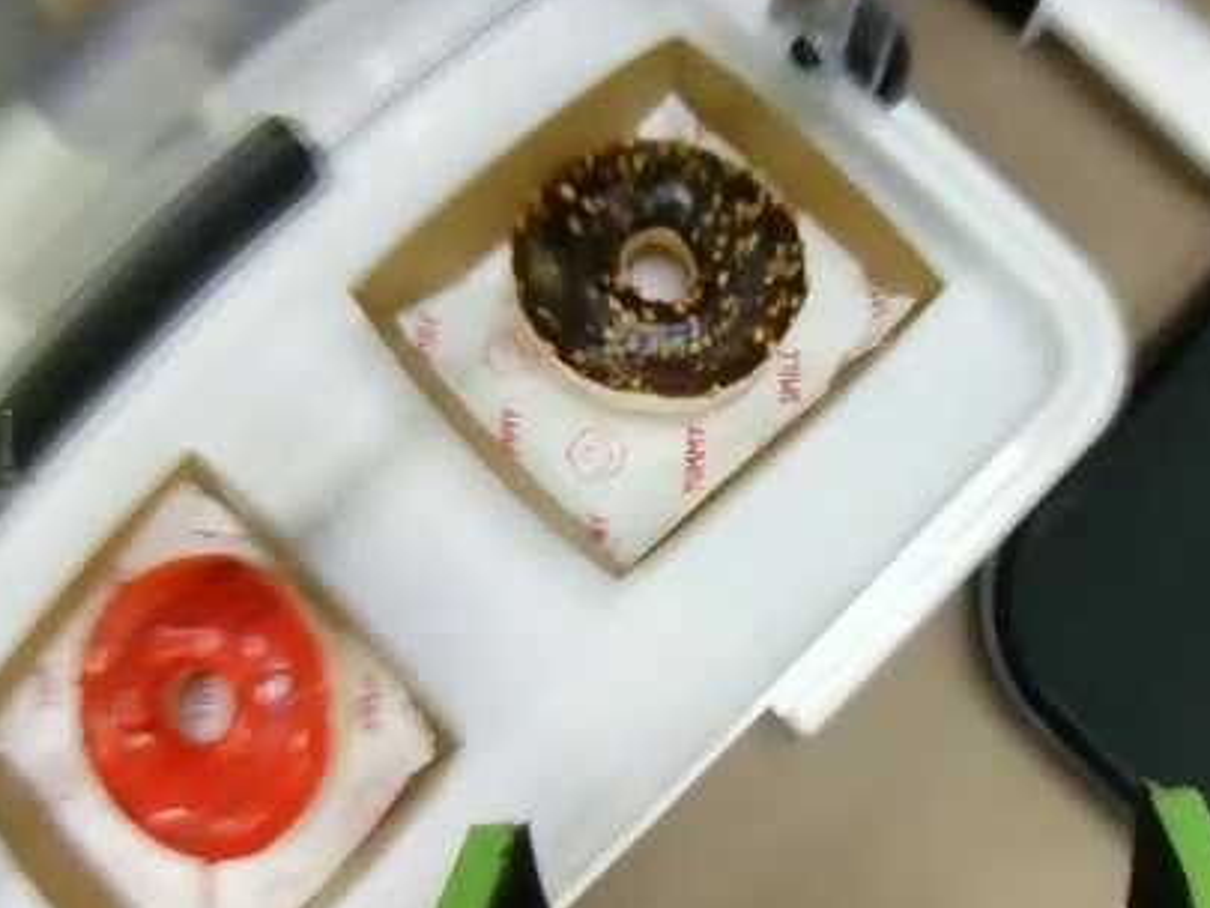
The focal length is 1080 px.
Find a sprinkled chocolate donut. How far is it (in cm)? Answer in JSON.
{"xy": [622, 204], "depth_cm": 33.3}
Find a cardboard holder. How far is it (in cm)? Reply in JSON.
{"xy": [13, 804], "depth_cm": 30.0}
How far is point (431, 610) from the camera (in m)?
0.337
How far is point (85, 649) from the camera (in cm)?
29.5
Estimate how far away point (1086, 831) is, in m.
0.342
